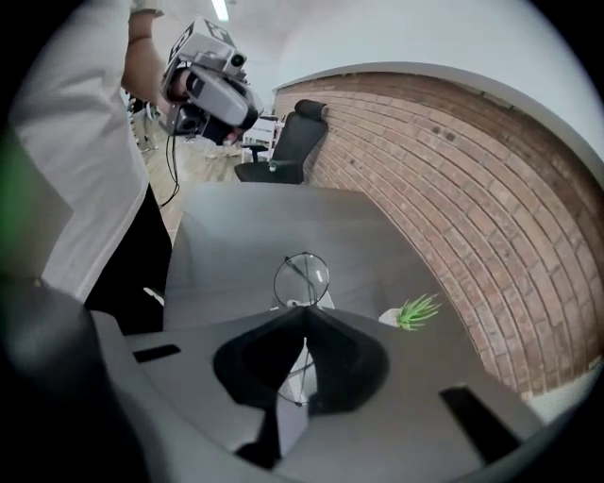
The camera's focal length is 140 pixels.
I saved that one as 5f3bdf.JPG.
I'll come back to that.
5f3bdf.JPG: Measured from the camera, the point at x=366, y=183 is 75.4 cm away.
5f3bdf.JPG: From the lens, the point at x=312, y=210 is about 48.6 cm away.
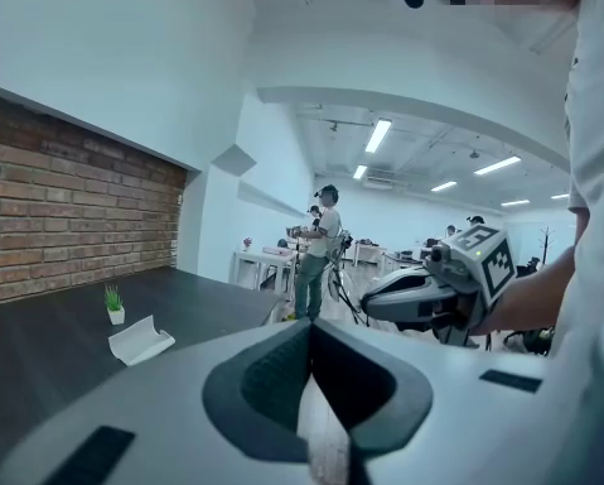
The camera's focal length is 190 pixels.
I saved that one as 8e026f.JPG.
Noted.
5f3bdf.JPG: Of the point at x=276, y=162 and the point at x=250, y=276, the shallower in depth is the point at x=250, y=276.
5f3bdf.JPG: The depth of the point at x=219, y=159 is 238.9 cm.
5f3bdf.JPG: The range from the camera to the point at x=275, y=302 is 24.6 cm.
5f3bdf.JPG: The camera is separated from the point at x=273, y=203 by 45.2 cm.
